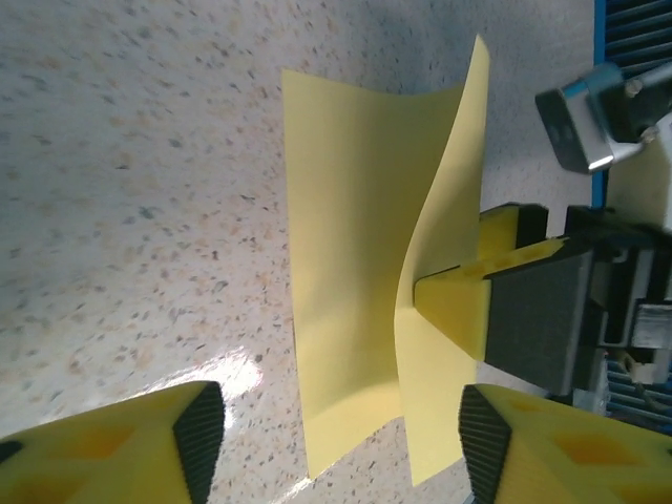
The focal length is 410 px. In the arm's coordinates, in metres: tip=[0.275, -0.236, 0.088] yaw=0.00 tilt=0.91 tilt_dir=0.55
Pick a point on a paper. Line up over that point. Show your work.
Paper: at (383, 167)
Going straight down, the gripper lands at: (182, 339)
Gap right in the picture ≈ 0.113 m
Gap up in the picture ≈ 0.074 m
Picture right, in the arm's axes = (cos(yaw), sin(yaw)) = (cos(0.00), sin(0.00)) = (1.000, 0.000)
Picture up, in the arm's axes = (-sin(yaw), cos(yaw)) = (0.000, 1.000)
Move = gap right * picture right + gap up * picture up = 0.113 * (1.000, 0.000) + 0.074 * (0.000, 1.000) = (0.113, 0.074) m
Goal = tip + move = (0.275, -0.236) + (0.113, 0.074) = (0.388, -0.162) m
Distance to move = sqrt(0.113^2 + 0.074^2) = 0.135 m
Lined up before the move (within 0.02 m)? 0.135 >= 0.02, so no
